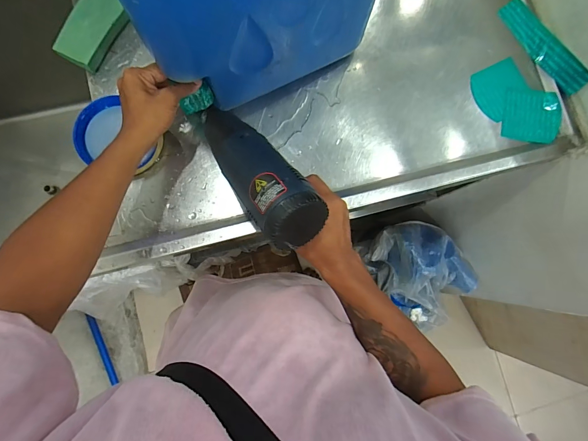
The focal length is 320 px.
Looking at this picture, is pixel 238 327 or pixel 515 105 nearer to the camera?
pixel 238 327

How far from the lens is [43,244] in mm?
299

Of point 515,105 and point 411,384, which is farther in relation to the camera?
point 515,105

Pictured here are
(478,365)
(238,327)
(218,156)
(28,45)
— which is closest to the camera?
(238,327)

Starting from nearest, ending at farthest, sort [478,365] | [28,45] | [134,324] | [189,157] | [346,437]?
[346,437] → [189,157] → [28,45] → [134,324] → [478,365]

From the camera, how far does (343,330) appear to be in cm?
35.4

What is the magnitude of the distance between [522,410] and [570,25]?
5.702 feet

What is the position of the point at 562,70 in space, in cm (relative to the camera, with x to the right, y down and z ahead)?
(46.3, -25.8, 55.5)

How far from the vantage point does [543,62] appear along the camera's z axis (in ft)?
1.872

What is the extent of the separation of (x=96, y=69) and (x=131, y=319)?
1066mm

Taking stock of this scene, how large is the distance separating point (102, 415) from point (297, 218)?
0.217m

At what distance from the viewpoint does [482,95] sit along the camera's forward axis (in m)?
0.572

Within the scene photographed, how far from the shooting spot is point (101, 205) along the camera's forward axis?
349 millimetres

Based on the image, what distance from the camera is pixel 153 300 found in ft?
4.495

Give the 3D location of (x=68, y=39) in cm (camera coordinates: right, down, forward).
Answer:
(-35.3, -28.3, 49.8)

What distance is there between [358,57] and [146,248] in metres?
0.477

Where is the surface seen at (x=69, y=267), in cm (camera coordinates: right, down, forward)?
(-22.3, 4.6, 31.3)

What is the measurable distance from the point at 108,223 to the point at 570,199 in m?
0.744

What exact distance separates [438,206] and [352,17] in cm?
73.4

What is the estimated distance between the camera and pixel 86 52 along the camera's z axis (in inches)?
19.67

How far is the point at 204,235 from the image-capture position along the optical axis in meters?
0.489

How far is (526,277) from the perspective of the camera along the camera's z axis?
0.721 m

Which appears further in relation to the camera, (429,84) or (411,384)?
(429,84)
